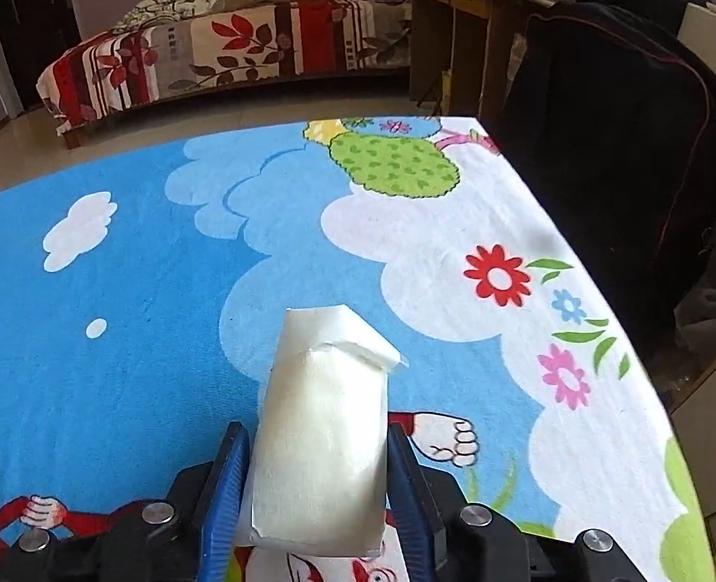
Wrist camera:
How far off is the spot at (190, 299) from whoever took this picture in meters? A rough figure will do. 0.19 metres
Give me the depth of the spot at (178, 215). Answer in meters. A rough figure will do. 0.24 metres
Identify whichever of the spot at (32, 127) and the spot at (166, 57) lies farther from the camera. the spot at (32, 127)
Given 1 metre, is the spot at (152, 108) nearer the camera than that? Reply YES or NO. NO
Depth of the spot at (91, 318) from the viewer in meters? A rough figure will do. 0.18 metres
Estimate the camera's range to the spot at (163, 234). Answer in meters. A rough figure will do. 0.23 metres
